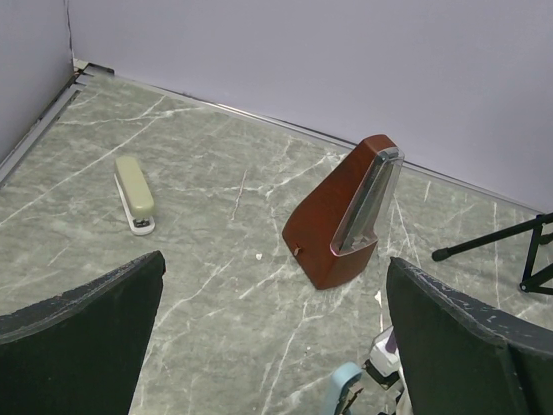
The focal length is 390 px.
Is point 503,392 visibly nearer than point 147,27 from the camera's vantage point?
Yes

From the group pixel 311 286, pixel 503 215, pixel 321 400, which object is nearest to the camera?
pixel 321 400

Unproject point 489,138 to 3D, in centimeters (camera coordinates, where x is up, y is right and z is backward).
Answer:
(12.8, 39.7, -71.4)

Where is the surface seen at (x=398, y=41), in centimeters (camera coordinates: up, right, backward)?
(25.7, 19.0, -60.4)

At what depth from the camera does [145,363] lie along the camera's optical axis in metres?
0.404

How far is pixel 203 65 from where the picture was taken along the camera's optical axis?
2.201 ft

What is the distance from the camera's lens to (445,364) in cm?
8.9

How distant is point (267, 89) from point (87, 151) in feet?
1.022

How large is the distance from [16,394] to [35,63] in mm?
626

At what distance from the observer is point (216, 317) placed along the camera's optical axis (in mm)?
456

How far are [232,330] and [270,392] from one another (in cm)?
8.0

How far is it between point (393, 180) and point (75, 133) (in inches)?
17.58

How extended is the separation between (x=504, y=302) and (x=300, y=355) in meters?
0.367

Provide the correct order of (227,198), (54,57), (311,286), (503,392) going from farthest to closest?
(54,57) → (227,198) → (311,286) → (503,392)

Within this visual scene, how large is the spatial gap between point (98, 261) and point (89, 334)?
1.304ft

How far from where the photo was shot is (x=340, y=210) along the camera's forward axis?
0.457 metres

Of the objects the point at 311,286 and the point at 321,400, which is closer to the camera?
the point at 321,400

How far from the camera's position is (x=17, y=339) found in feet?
0.236

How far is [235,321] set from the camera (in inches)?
18.11

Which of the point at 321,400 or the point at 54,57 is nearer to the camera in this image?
the point at 321,400

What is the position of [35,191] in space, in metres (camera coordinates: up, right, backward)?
(0.020, -0.299, -0.493)

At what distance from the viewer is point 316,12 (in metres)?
0.587

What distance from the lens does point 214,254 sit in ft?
1.672
